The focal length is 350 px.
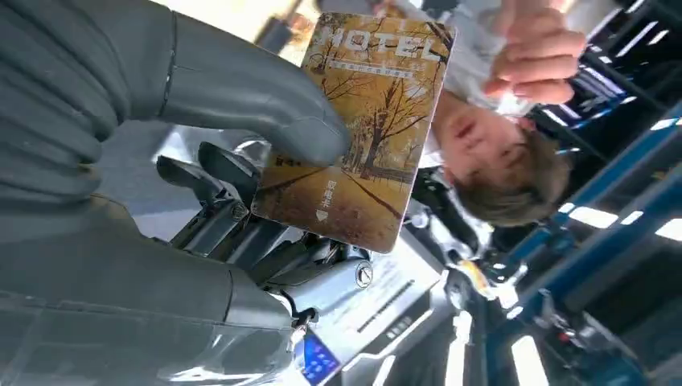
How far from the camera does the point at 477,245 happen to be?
1831mm

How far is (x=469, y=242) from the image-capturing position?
1.815 m

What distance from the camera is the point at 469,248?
1.817m

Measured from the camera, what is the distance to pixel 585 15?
2.393 m

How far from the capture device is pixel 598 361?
1.766 m
